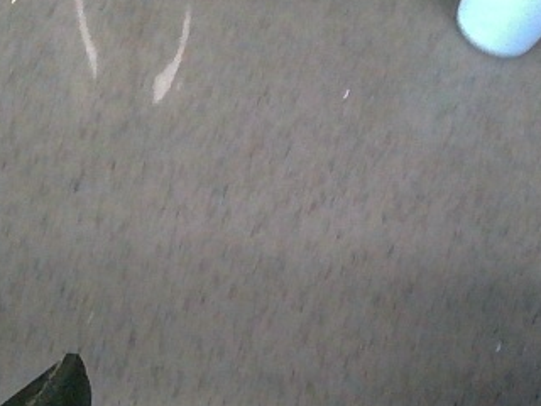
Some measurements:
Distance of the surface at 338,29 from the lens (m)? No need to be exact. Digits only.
0.44
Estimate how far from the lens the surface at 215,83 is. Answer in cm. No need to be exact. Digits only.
39
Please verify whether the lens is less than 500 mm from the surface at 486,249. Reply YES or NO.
YES.
